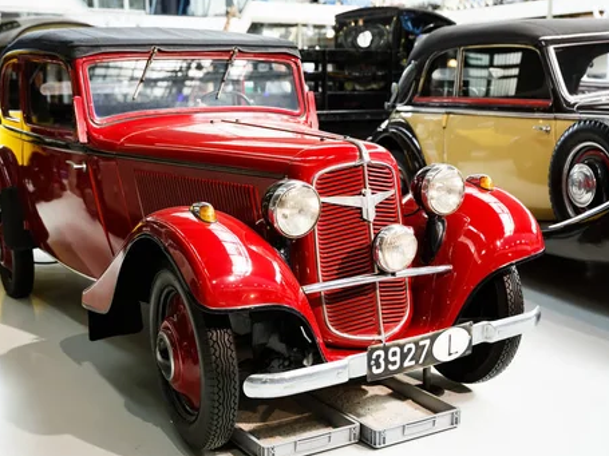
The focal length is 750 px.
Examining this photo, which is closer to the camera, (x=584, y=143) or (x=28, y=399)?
(x=28, y=399)

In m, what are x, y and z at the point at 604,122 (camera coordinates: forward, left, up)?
(4.48, -1.78, 0.63)

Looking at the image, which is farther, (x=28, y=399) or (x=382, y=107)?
(x=382, y=107)

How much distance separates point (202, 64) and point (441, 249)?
1.73m

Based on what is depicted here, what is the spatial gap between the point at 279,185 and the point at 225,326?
550 mm

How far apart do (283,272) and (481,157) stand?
11.2 feet

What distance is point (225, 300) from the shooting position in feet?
8.31

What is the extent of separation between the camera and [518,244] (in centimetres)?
315

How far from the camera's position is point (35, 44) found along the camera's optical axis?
14.1 ft

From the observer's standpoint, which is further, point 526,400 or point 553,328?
point 553,328

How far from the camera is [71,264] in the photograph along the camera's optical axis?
14.5 ft

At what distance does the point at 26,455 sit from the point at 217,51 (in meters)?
2.28

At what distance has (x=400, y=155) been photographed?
21.8 ft

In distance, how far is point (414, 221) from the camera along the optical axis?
135 inches

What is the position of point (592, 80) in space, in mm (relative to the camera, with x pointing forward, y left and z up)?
(5661, -2157, 1104)

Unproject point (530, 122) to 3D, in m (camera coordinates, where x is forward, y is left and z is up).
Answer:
(5.26, -1.58, 0.74)

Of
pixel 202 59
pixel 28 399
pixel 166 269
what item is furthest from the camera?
pixel 202 59

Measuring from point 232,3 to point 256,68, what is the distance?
607 inches

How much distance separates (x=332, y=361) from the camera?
268 centimetres

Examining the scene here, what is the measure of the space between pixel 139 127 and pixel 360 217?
1413 mm

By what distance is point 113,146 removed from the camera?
3.72 meters

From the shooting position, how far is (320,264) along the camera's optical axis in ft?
9.54

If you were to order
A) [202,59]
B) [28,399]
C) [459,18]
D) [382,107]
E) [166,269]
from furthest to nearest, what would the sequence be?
[459,18]
[382,107]
[202,59]
[28,399]
[166,269]
